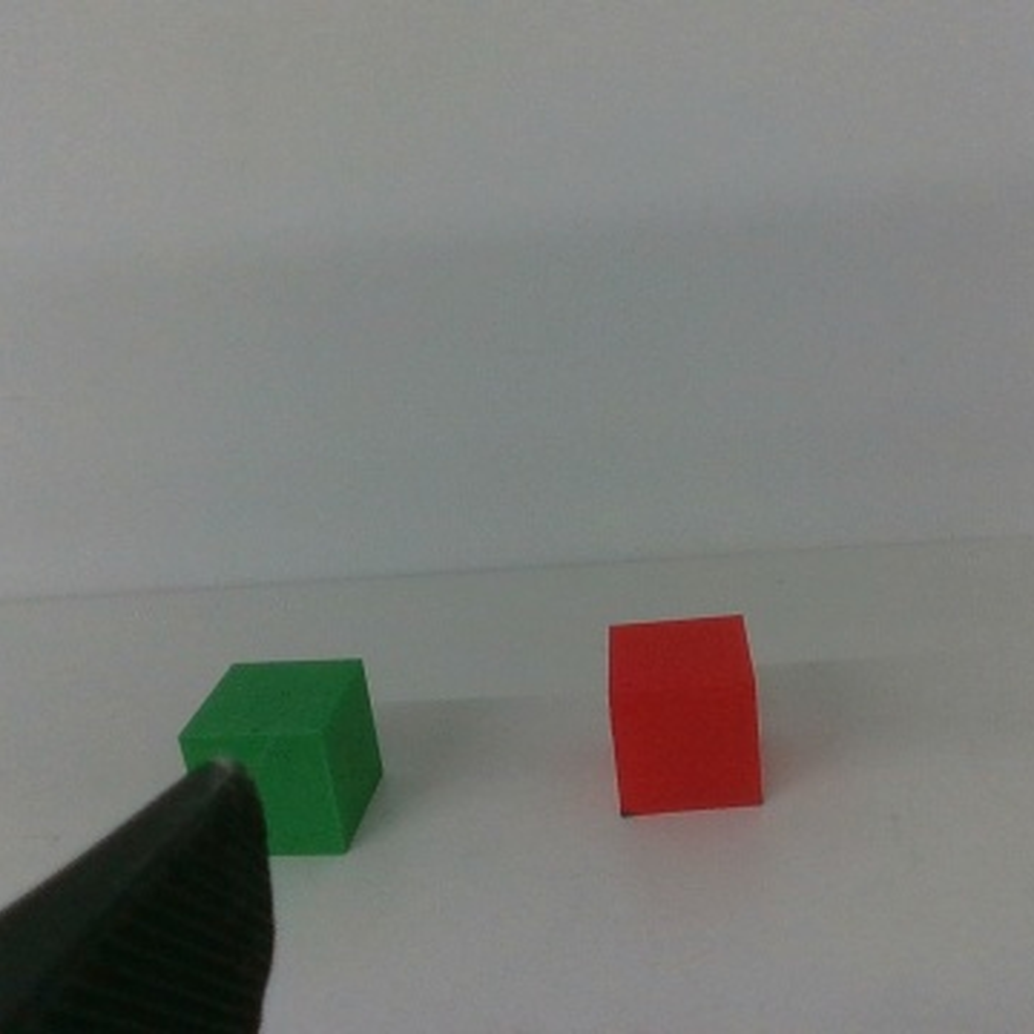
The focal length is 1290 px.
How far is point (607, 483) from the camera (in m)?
0.646
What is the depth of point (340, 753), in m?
0.453
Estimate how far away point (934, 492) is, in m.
0.639
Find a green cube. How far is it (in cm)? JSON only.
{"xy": [282, 719], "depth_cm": 44.1}
